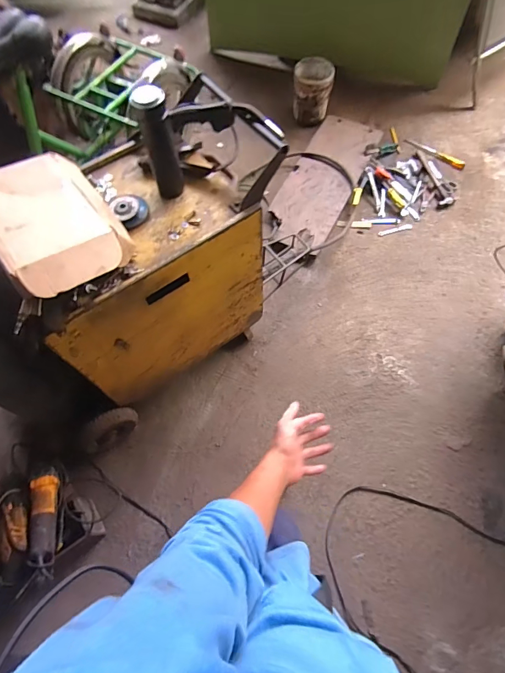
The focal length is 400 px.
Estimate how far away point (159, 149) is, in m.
0.84
